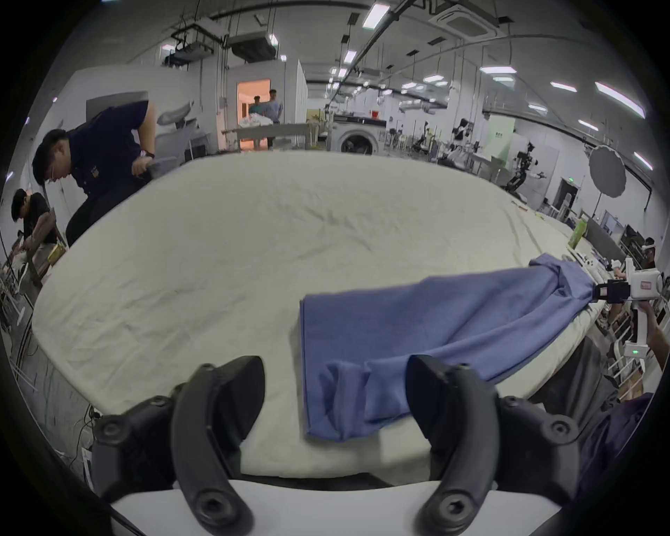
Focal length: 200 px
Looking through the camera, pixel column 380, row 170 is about 672 millimeters away.
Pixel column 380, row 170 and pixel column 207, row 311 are 713 millimeters apart.
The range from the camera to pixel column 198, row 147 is 4007 millimeters.
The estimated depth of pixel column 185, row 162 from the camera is 3948 millimeters.
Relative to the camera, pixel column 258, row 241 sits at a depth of 264 millimeters.
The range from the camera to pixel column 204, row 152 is 4236 millimeters.
